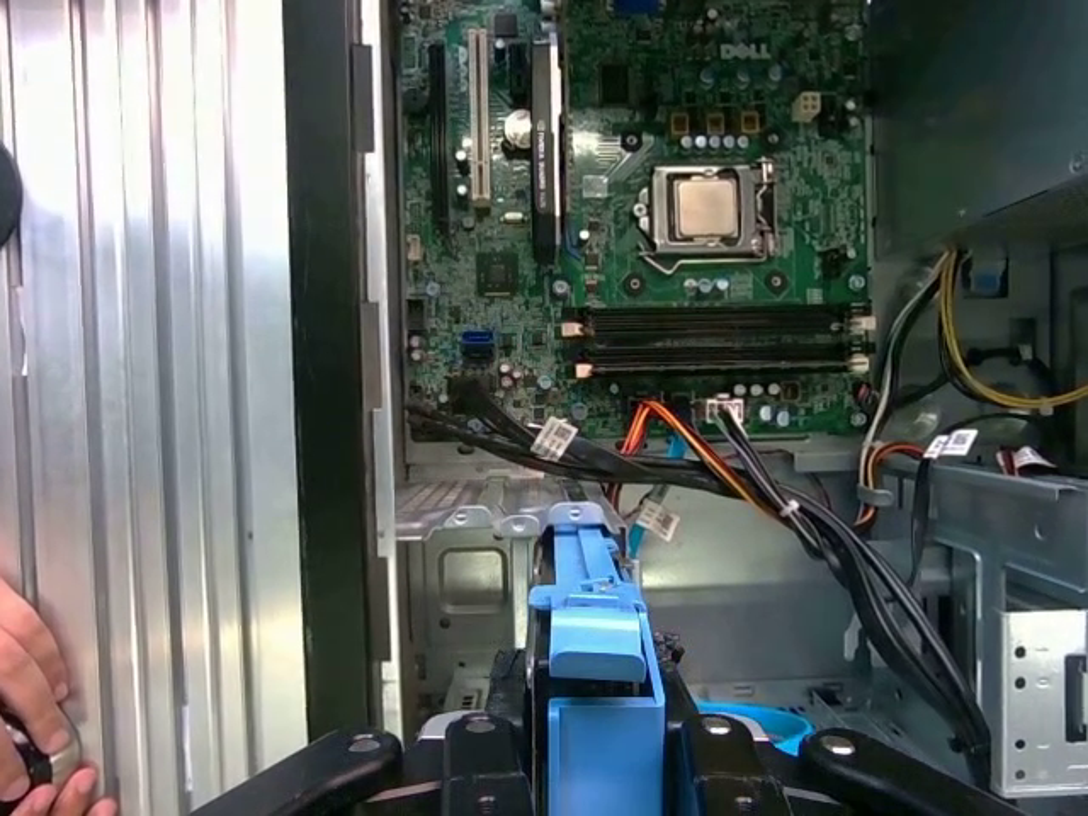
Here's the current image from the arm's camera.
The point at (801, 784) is 269 mm above the tabletop.
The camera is 371 mm above the tabletop.
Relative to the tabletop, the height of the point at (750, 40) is 18 mm.
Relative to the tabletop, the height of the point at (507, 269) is 19 mm.
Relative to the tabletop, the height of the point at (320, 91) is 175 mm.
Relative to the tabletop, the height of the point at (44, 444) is 0 mm.
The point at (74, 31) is 0 mm above the tabletop.
